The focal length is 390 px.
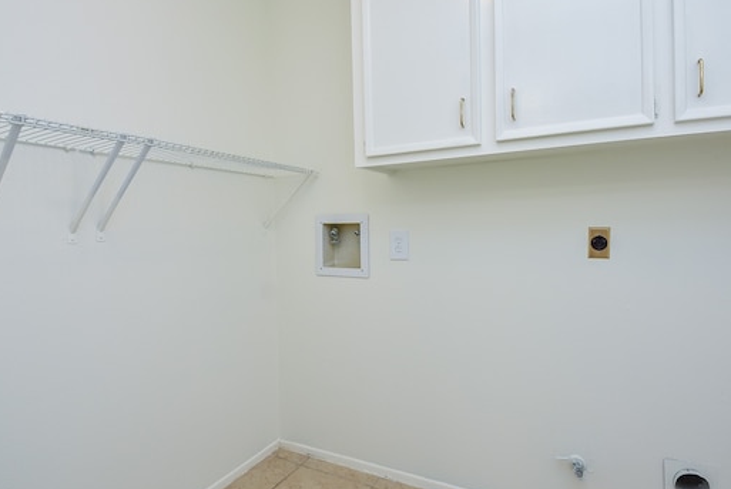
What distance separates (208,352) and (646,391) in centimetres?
173

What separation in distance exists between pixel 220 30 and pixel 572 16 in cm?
148

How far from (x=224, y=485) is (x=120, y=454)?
56cm

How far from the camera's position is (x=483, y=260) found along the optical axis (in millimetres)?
1567

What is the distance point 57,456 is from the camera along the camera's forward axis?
1.30 meters

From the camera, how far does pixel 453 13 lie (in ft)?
4.21

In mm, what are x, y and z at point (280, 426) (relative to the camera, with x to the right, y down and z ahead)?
(-448, 973, 2145)

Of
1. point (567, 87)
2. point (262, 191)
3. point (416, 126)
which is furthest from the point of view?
point (262, 191)

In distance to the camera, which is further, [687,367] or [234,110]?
[234,110]

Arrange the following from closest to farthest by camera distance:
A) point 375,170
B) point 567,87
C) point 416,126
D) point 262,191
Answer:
1. point 567,87
2. point 416,126
3. point 375,170
4. point 262,191

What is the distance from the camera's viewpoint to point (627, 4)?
3.43ft

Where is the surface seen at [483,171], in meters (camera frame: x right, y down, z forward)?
(0.48, -0.29, 1.55)

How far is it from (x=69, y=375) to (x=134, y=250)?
445mm

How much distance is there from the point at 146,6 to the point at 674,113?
1819 millimetres

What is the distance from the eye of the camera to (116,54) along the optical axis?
1432mm

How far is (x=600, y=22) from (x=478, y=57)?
0.35 meters

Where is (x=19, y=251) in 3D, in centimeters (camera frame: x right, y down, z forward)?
(-100, 2, 121)

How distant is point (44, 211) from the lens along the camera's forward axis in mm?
1263

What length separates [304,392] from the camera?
206cm

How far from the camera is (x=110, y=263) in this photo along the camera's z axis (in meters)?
1.42

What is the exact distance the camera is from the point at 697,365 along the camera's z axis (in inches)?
49.0

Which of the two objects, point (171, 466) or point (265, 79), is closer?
point (171, 466)
